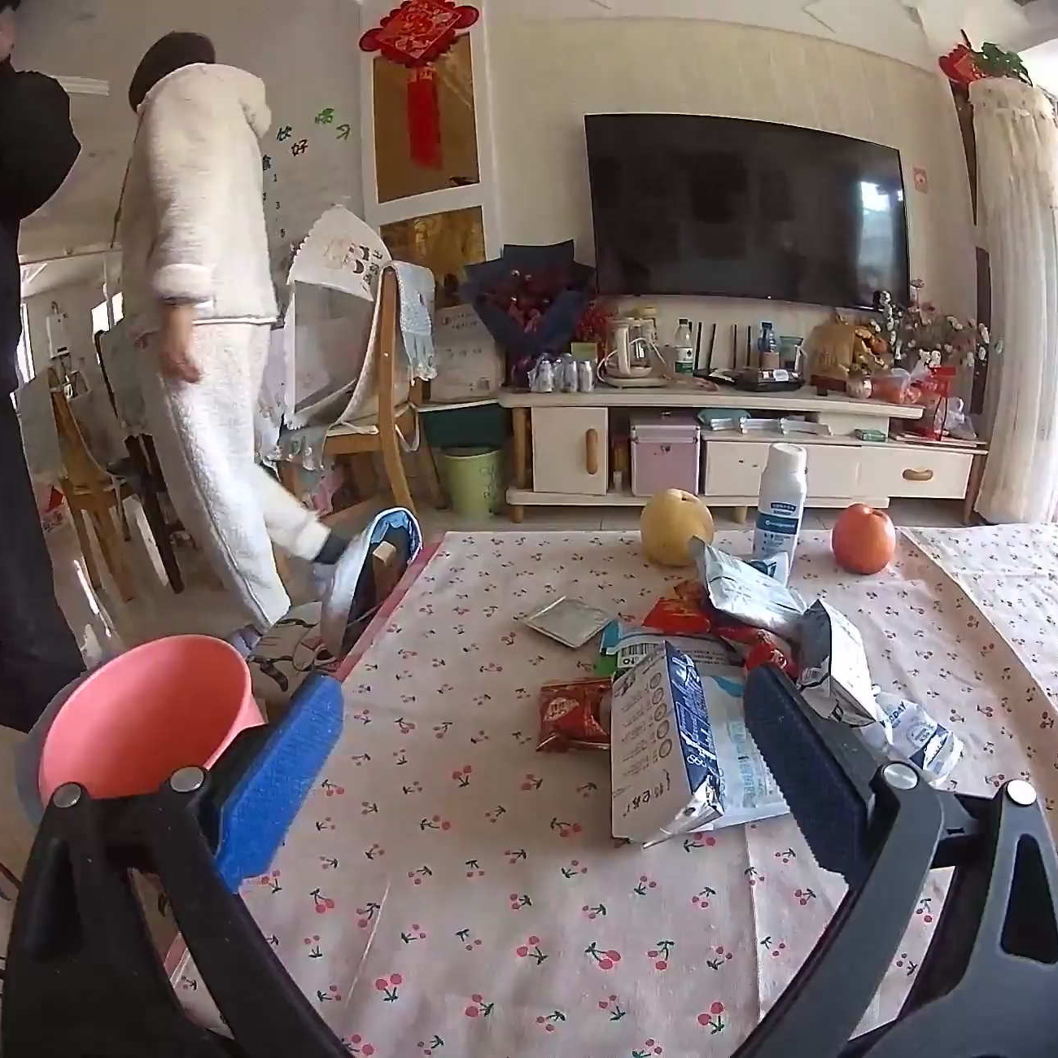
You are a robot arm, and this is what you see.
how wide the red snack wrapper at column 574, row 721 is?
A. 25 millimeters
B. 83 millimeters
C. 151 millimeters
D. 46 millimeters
D
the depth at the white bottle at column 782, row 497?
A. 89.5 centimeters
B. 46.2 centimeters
B
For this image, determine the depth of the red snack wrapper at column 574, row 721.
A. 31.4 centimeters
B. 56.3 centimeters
A
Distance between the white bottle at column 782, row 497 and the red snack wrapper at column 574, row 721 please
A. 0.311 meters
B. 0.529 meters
A
